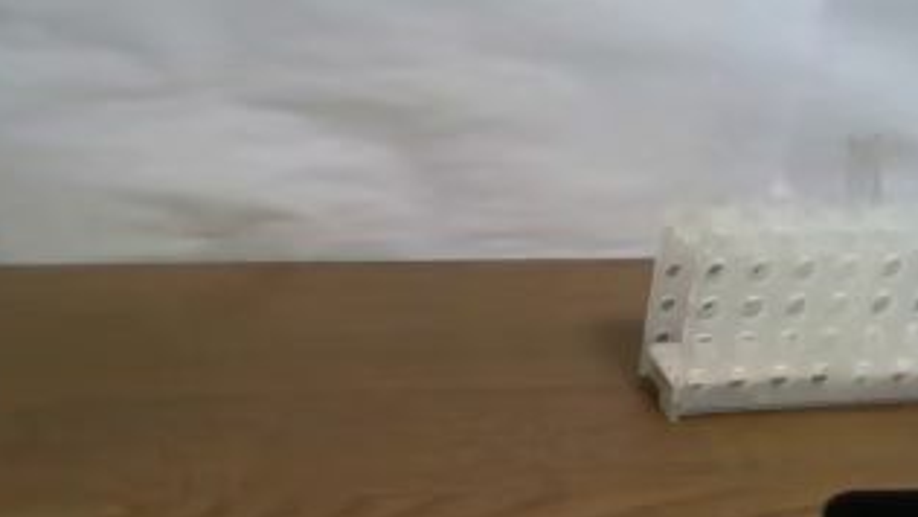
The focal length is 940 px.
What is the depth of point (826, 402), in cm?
47.9
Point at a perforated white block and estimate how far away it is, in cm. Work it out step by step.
Pixel: (823, 306)
Edges: (839, 209), (848, 401)
Span in the image = √((848 − 839)² + (401 − 209)²) = 192 px
Real span ≈ 9.6 cm
Distance from the camera = focal length × real span / span in the image = 940 × 9.6 / 192 = 47.0 cm
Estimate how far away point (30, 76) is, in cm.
56.5
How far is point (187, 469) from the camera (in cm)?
42.8
